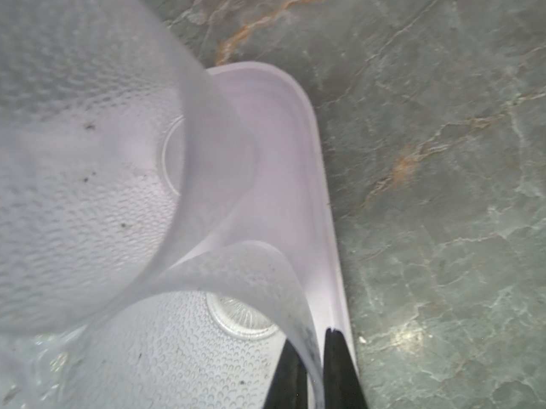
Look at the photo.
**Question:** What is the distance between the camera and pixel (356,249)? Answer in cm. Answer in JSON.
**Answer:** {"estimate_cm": 15.6}

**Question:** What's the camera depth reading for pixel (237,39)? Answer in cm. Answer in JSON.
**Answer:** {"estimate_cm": 15.6}

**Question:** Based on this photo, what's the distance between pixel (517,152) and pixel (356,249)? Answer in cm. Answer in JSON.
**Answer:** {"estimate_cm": 9.9}

